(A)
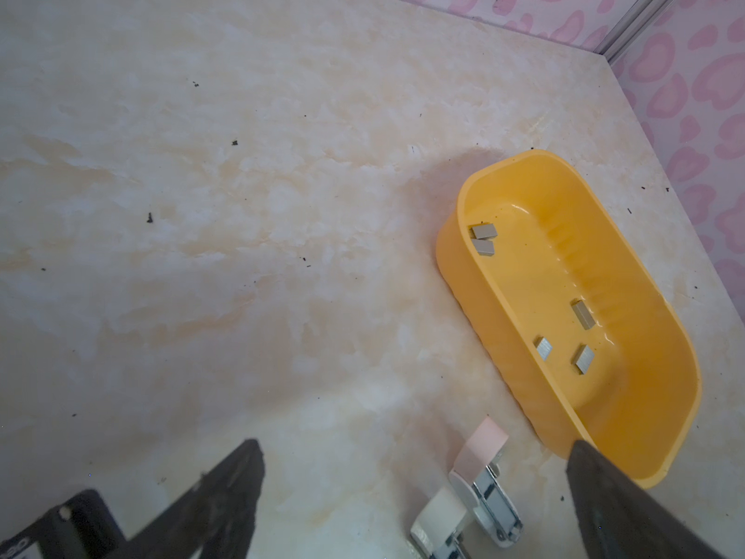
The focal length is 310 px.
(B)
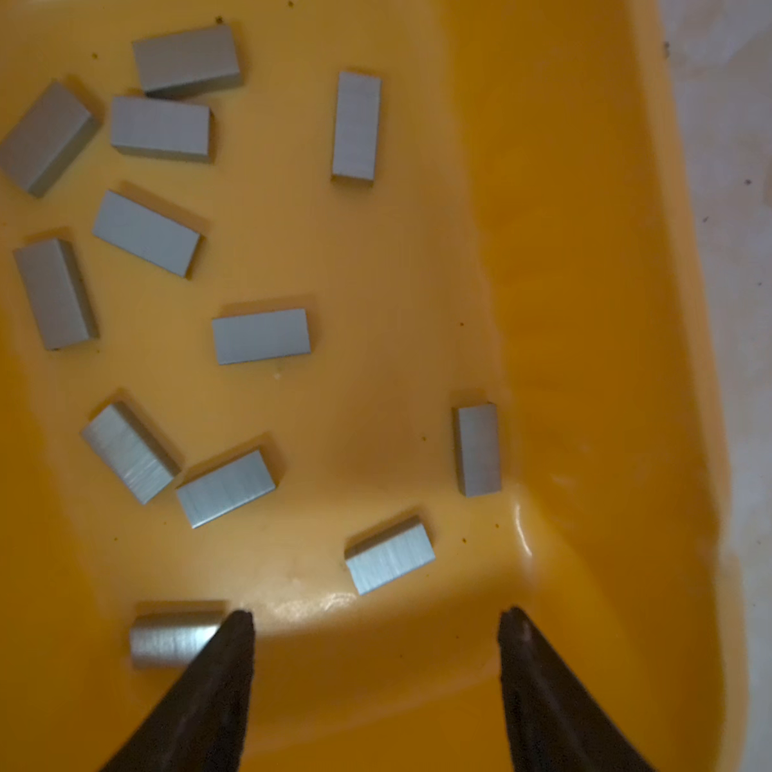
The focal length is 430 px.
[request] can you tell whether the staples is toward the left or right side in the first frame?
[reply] Right.
